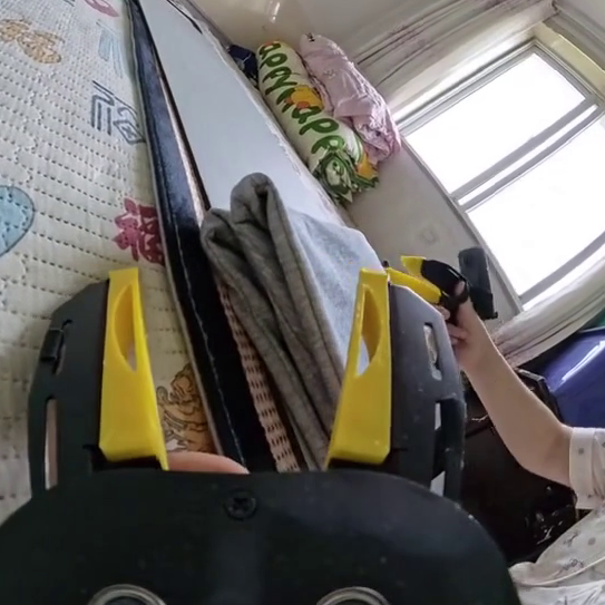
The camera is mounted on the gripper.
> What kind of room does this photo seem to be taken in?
A bedroom
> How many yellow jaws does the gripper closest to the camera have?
Two
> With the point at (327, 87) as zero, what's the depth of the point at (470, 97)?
Approximately 0.47m.
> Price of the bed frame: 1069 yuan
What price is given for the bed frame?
1069 yuan
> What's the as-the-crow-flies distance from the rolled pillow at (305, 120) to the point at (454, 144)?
My estimate is 1.32m.
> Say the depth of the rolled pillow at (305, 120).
It's about 1.55m away.
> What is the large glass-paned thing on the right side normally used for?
Letting in light and air
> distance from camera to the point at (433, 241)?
Around 1.91m.
